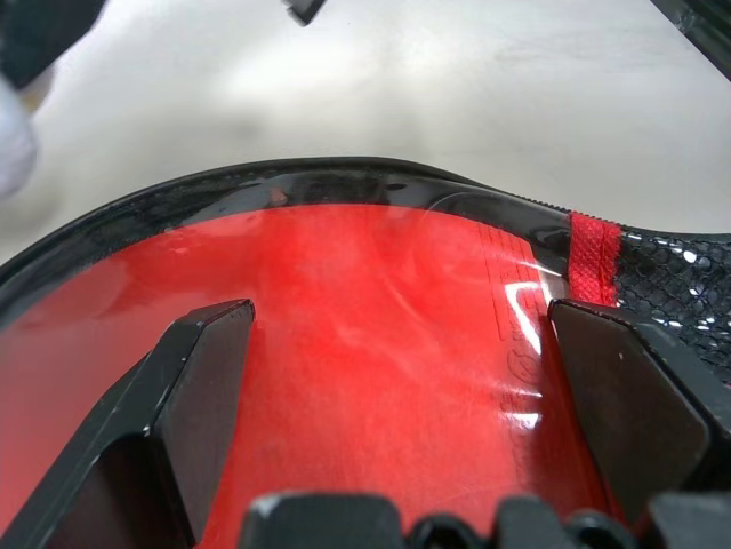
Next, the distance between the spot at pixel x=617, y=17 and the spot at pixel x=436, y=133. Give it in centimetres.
~15.7 cm
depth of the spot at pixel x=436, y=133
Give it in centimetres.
~20.0 cm
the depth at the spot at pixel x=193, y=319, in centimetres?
~8.0 cm
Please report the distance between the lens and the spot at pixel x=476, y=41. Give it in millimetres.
~246 mm
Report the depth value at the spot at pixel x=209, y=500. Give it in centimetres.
~7.2 cm
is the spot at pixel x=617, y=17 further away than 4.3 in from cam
Yes
